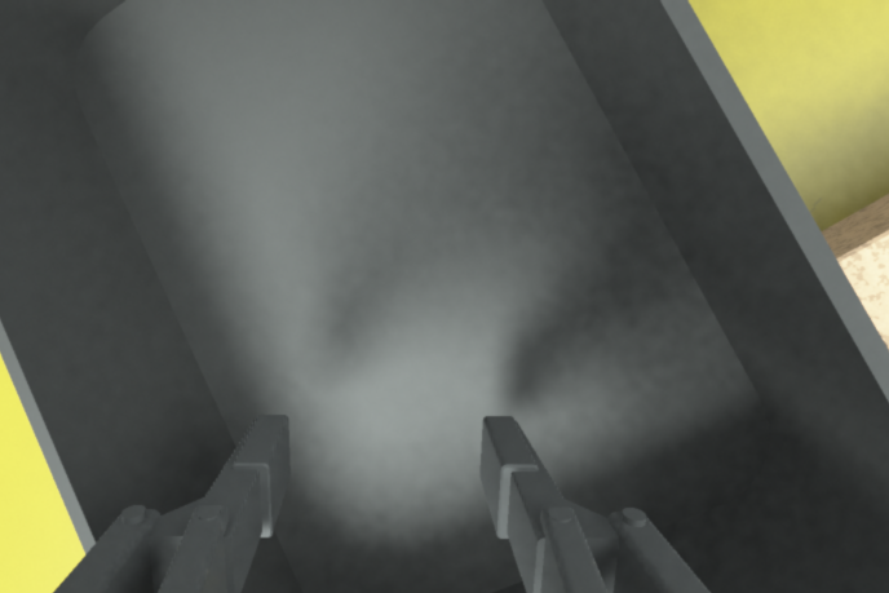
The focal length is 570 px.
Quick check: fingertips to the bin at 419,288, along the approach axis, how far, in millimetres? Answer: Approximately 42 millimetres.
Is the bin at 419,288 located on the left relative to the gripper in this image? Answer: Nope.
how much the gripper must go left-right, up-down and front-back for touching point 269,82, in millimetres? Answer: Should be 43 millimetres to the left, 109 millimetres up and 72 millimetres forward.
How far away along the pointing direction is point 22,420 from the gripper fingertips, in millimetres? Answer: That'd be 71 millimetres.
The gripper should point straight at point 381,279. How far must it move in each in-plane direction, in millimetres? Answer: Move 1 millimetre to the left and 41 millimetres up.
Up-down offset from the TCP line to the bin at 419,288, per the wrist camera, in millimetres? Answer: Approximately 38 millimetres up.
